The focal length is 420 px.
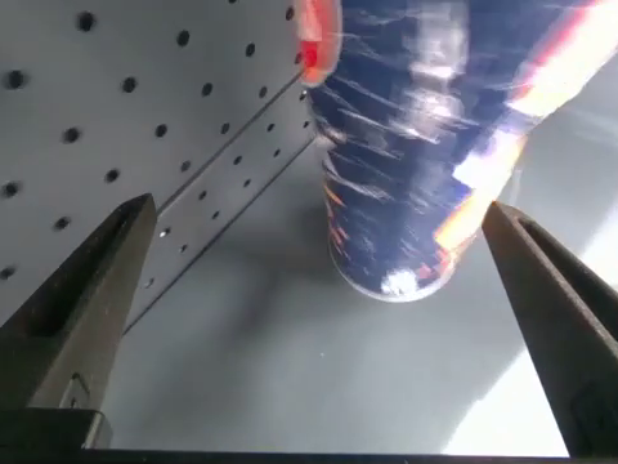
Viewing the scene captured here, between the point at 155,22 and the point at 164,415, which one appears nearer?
the point at 155,22

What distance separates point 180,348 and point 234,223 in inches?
2.92

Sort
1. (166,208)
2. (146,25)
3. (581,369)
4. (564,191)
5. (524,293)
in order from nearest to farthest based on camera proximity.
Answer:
(581,369) < (524,293) < (146,25) < (166,208) < (564,191)

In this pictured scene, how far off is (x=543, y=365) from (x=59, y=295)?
0.106 meters

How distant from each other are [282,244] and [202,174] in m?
0.062

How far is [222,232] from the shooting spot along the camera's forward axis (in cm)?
23.8

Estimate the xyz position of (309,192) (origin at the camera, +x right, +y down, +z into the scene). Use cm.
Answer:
(0.0, -2.3, 24.6)

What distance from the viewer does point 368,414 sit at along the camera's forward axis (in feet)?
0.650

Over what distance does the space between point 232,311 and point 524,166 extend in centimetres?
18.2

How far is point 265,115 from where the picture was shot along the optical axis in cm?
20.5

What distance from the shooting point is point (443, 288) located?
0.220 metres

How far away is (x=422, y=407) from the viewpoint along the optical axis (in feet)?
0.649

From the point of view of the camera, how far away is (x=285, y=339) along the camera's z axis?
0.214 meters

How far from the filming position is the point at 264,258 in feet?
0.762

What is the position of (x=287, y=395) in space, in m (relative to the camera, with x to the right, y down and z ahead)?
(-0.010, 0.078, 0.204)

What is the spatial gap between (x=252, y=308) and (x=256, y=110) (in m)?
0.100

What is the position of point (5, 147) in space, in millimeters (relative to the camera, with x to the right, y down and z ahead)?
(-88, -25, 119)

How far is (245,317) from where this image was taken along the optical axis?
22.0 cm

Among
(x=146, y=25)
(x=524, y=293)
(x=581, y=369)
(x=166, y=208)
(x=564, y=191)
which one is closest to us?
(x=581, y=369)

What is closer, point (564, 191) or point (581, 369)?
point (581, 369)

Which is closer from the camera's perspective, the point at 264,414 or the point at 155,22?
the point at 155,22

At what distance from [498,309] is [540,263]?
12.7 cm

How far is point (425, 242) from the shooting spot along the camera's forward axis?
0.159m
